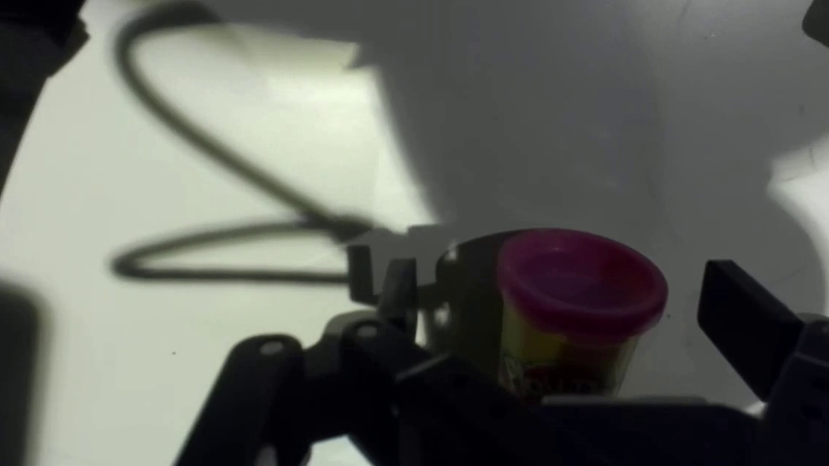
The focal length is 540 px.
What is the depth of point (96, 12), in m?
0.159
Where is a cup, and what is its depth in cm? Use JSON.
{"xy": [583, 288], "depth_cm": 16.5}
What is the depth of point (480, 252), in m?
0.191
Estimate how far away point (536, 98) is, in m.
0.175
